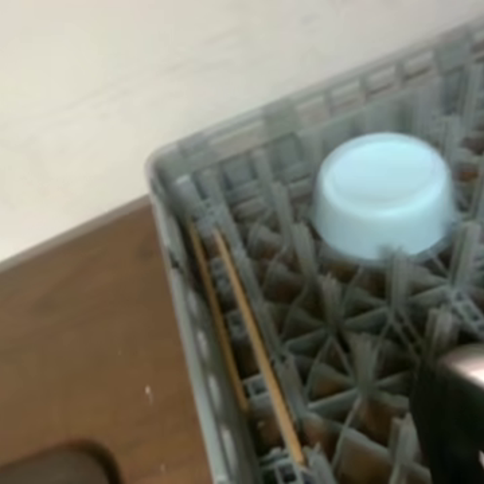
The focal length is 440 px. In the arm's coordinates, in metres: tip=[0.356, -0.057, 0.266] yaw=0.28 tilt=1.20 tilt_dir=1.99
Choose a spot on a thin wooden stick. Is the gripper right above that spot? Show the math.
Thin wooden stick: at (278, 402)
Going straight down, the gripper lands: below the image
Error right in the image ≈ -0.016 m
Error up in the image ≈ 0.098 m
Image right, in the arm's axes = (cos(yaw), sin(yaw)) = (cos(0.28), sin(0.28)) = (0.961, 0.276)
Image up, in the arm's axes = (-sin(yaw), cos(yaw)) = (-0.276, 0.961)
Move = error right · image right + error up · image up = -0.016 · (0.961, 0.276) + 0.098 · (-0.276, 0.961) = (-0.042, 0.090) m
Target = tip + move = (0.356, -0.057) + (-0.042, 0.090) = (0.314, 0.033) m
Distance to move = √((-0.042)² + 0.090²) = 0.099 m
Lined up (within 0.02 m)? 0.099 ≥ 0.02, so no
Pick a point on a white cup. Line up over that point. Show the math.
White cup: at (383, 196)
Going straight down, the gripper lands: below the image
Error right in the image ≈ 0.096 m
Error up in the image ≈ 0.215 m
Image right, in the arm's axes = (cos(yaw), sin(yaw)) = (cos(0.28), sin(0.28)) = (0.961, 0.276)
Image up, in the arm's axes = (-sin(yaw), cos(yaw)) = (-0.276, 0.961)
Move = error right · image right + error up · image up = 0.096 · (0.961, 0.276) + 0.215 · (-0.276, 0.961) = (0.033, 0.233) m
Target = tip + move = (0.356, -0.057) + (0.033, 0.233) = (0.389, 0.176) m
Distance to move = √(0.033² + 0.233²) = 0.235 m
Lined up before the move (within 0.02 m)? 0.235 ≥ 0.02, so no
